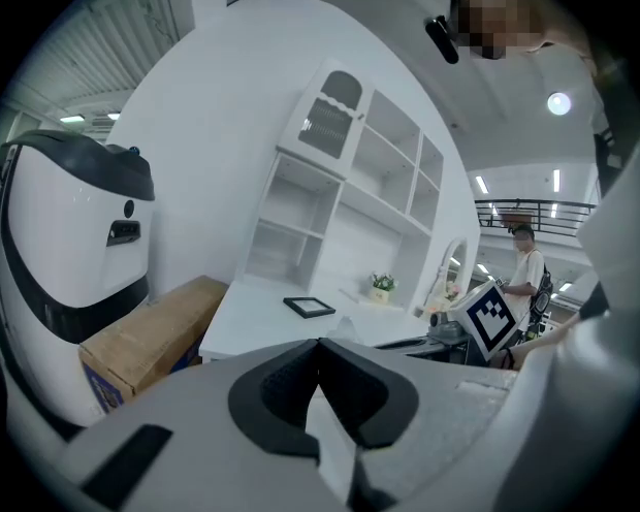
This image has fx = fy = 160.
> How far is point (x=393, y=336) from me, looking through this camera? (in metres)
Depth: 0.47 m.
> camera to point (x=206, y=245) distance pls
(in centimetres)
66 cm.
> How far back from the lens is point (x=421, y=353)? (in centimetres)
The camera is 13 cm from point (x=421, y=353).
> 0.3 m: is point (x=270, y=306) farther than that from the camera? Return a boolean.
true
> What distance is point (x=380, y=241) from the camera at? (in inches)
40 in or so.
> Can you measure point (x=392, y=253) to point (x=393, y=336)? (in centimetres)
Around 73 cm, point to point.
